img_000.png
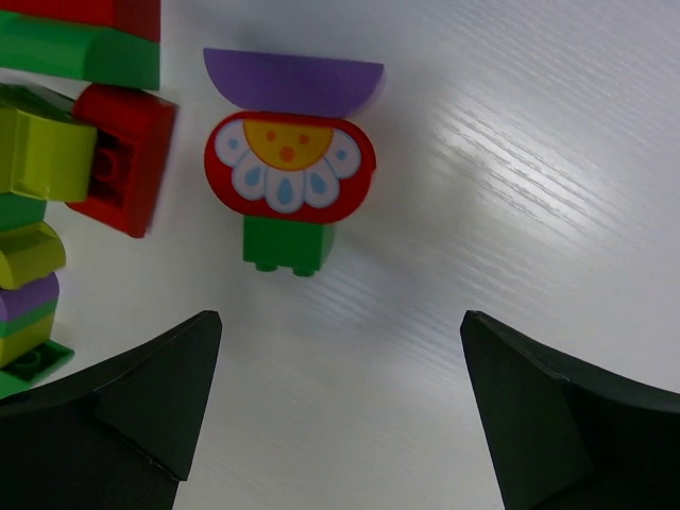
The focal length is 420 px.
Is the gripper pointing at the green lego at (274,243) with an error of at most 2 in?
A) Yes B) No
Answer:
A
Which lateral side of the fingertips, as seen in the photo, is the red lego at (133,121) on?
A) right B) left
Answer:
B
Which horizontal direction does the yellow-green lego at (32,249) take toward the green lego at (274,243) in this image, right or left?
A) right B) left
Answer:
A
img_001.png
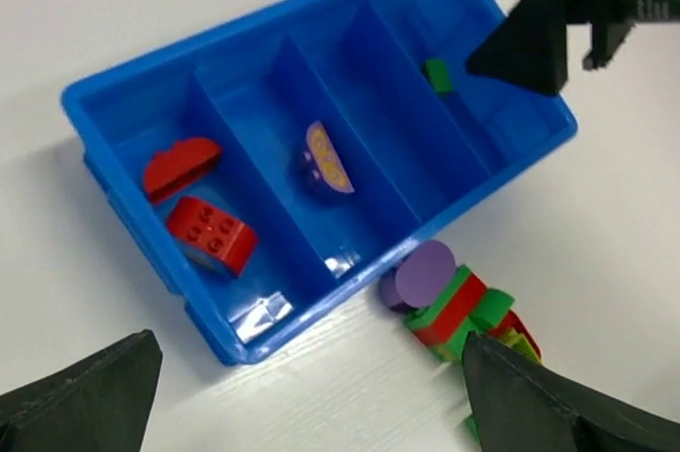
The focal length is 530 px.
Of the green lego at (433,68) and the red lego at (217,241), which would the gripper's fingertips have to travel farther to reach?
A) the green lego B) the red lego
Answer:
A
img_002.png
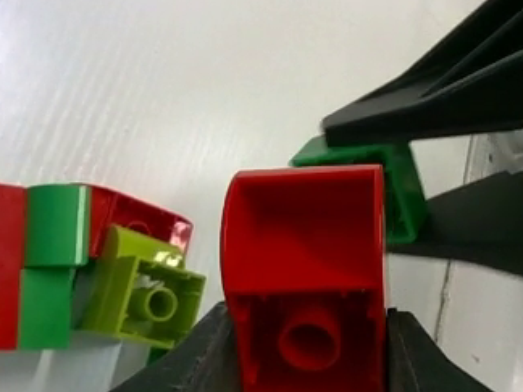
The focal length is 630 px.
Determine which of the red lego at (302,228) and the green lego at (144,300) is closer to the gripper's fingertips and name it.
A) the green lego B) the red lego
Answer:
B
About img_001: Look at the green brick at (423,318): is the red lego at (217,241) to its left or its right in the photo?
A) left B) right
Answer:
A
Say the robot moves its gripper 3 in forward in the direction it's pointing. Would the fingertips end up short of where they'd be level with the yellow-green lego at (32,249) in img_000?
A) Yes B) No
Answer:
B
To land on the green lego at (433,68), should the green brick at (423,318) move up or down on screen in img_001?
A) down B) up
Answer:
B
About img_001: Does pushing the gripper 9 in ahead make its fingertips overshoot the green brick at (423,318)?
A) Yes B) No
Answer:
A
